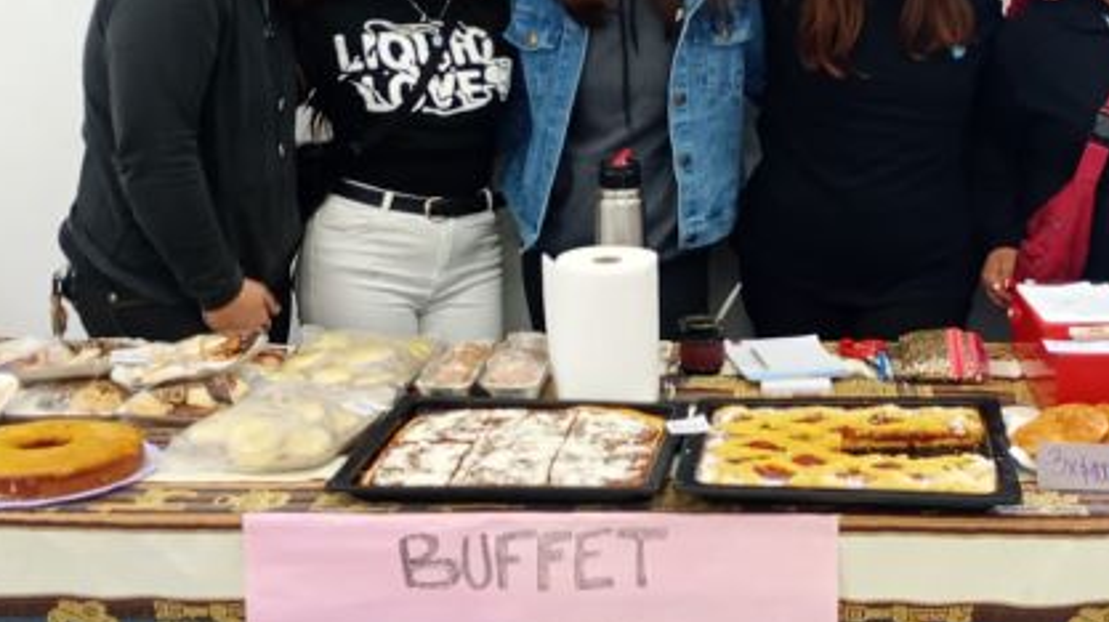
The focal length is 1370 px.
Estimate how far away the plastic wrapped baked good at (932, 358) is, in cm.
195.9
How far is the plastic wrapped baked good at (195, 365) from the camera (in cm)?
190.4
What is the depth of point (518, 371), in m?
1.875
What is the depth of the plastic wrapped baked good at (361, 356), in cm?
191.3
